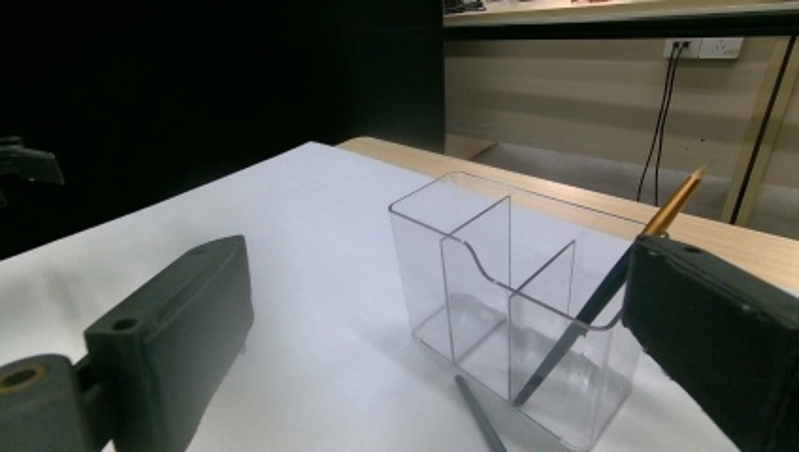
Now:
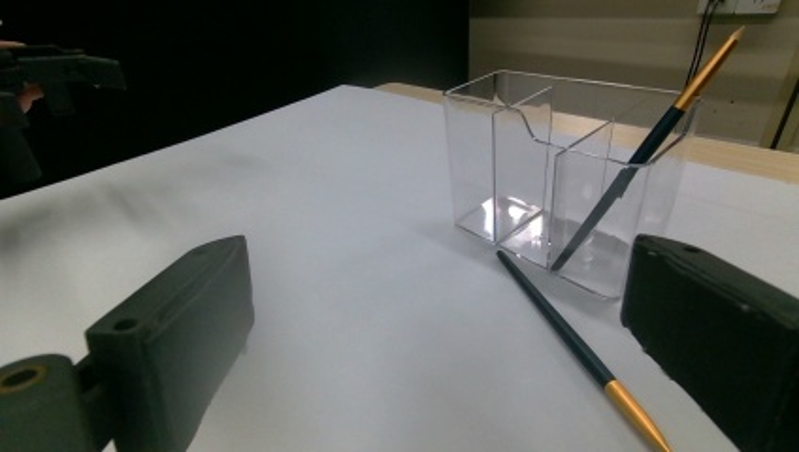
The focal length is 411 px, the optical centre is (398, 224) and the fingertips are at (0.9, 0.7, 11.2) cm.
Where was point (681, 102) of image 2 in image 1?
[647, 233]
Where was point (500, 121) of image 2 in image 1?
[448, 249]
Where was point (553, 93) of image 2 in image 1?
[509, 202]
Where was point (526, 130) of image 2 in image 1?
[476, 265]
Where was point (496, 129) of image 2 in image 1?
[445, 255]
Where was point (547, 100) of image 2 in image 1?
[502, 215]
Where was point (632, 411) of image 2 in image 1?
out of view
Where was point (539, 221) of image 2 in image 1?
[500, 336]
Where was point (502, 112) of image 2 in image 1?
[449, 240]
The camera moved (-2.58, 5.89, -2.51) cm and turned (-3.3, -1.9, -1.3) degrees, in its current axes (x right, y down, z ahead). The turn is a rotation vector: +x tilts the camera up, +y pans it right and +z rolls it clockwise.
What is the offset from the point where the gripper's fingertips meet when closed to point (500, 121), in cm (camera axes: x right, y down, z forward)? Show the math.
In image 1: (448, 249)
Lens distortion: small
Corrected for the turn = (448, 249) rotated by (3.3, 1.9, 1.3) degrees = (461, 227)
Shift in y = 227 - 121 = 106 px
Pixels from centre = 227 - 224 = 3 px
Depth = (focal length * move down - pixels from centre * move ahead) / shift = (411 * 5.89 - 3 * (-2.51)) / 106 = (2420.79 - (-7.53)) / 106 = 2428.32 / 106 = 22.9 cm
Right of the camera = (x - centre x) * depth / focal length = (500 - 398) * 22.9 / 411 = 5.7 cm
Down from the camera = (y - centre y) * depth / focal length = (121 - 224) * 22.9 / 411 = -5.7 cm
From the fingertips = (right, down, depth) - fingertips = (5.7, -5.7, 22.9) - (0.9, 0.7, 11.2) = (4.8, -6.4, 11.7) cm
Would the fingertips close on that exact spot? no
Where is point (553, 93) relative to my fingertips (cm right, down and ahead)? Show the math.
In image 1: (509, 202)
Lens distortion: small
Corrected for the turn = (509, 202) rotated by (3.3, 1.9, 1.3) degrees = (525, 181)
Shift in y = 181 - 93 = 88 px
Pixels from centre = 181 - 224 = -43 px
Depth = (focal length * move down - pixels from centre * move ahead) / shift = (411 * 5.89 - (-43) * (-2.51)) / 88 = (2420.79 - 107.93) / 88 = 2312.86 / 88 = 26.3 cm
Right of the camera ≈ 9.9 cm
Down from the camera ≈ -8.5 cm
From the fingertips = (right, down, depth) - fingertips = (9.9, -8.5, 26.3) - (0.9, 0.7, 11.2) = (9.0, -9.2, 15.1) cm
Would the fingertips close on that exact spot? no
